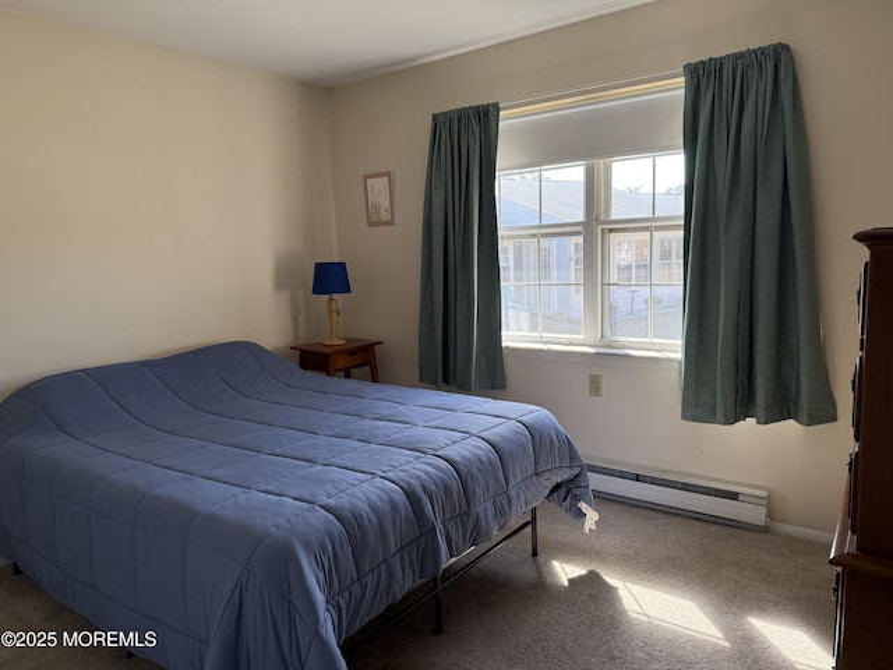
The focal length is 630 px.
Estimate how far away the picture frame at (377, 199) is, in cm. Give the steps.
Edge pixels: (377, 172), (379, 226)
Actual span ≈ 34.4 cm
Span in the image = √((379 - 377)² + (226 - 172)²) = 54 px
Depth = focal length · actual span / span in the image = 630 · 34.4 / 54 = 401.3 cm
